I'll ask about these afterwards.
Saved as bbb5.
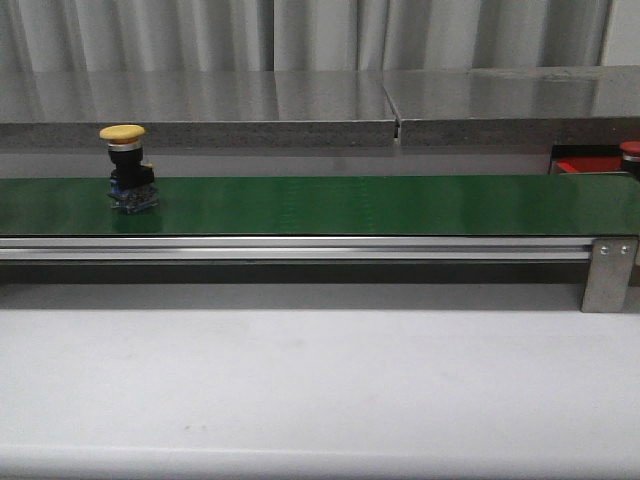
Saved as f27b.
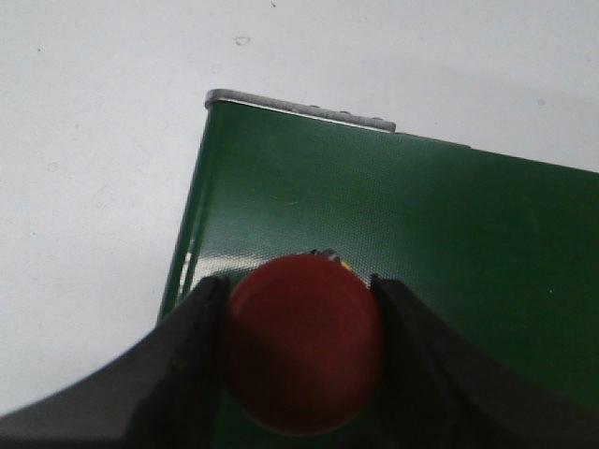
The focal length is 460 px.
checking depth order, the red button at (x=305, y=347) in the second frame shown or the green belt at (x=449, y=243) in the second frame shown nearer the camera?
The red button
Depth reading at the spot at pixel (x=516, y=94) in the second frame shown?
Around 277 mm
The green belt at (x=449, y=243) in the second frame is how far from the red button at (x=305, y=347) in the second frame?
Around 102 mm
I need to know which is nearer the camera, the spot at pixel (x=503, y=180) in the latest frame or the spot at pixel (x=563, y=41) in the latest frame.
The spot at pixel (x=503, y=180) in the latest frame
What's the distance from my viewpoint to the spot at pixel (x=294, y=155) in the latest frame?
Around 189 mm
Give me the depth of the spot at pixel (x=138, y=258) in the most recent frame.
Around 245 mm
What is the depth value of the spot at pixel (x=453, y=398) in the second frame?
Around 74 mm
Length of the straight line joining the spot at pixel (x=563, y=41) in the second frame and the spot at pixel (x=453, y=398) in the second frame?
Around 286 mm
